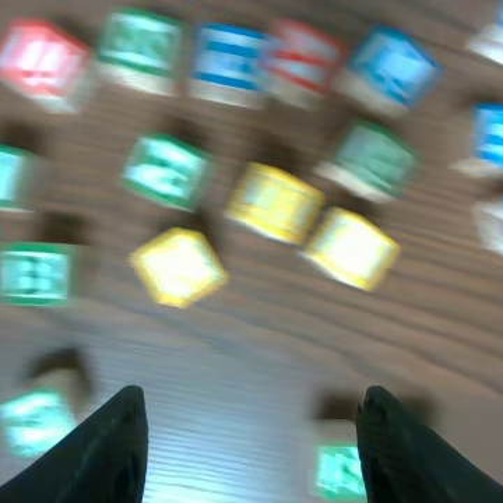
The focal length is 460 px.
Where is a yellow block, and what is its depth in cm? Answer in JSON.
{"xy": [275, 203], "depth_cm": 23.1}
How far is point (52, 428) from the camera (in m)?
0.22
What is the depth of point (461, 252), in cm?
27.3
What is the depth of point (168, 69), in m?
0.23
